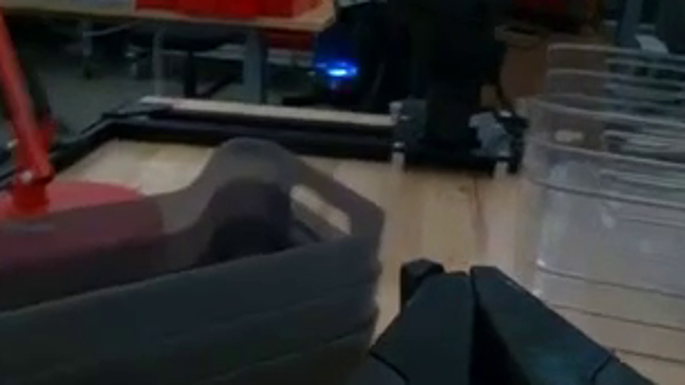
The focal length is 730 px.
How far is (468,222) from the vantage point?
24.23 inches

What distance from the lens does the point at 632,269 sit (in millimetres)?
411

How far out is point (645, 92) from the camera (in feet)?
1.990

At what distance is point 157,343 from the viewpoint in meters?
0.250

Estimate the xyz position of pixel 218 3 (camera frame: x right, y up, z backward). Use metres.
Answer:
(-0.377, 0.584, -2.268)

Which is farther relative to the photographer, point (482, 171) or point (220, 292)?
point (482, 171)

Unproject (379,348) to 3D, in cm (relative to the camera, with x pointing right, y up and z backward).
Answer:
(0.4, -1.7, -7.7)

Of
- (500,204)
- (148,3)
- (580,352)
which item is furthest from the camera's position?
(148,3)

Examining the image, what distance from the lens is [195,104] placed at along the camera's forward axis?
0.912 m

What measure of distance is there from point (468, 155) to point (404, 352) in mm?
659

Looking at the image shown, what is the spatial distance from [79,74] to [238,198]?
4.056m

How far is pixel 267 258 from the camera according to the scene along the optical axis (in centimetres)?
26.3

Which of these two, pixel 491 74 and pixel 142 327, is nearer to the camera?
pixel 142 327

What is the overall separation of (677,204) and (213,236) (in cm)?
25.7

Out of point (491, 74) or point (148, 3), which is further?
point (148, 3)

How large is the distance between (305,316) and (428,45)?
46.9 centimetres

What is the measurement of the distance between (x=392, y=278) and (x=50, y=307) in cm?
31.9

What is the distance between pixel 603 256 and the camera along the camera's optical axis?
0.415 metres

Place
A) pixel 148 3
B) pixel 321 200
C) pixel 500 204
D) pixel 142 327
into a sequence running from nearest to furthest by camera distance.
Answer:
1. pixel 142 327
2. pixel 321 200
3. pixel 500 204
4. pixel 148 3

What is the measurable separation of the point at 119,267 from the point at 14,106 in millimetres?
198

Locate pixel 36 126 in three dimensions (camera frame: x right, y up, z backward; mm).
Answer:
(-212, 47, -527)

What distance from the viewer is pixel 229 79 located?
3.590 meters

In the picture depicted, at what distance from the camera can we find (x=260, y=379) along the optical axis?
0.907ft
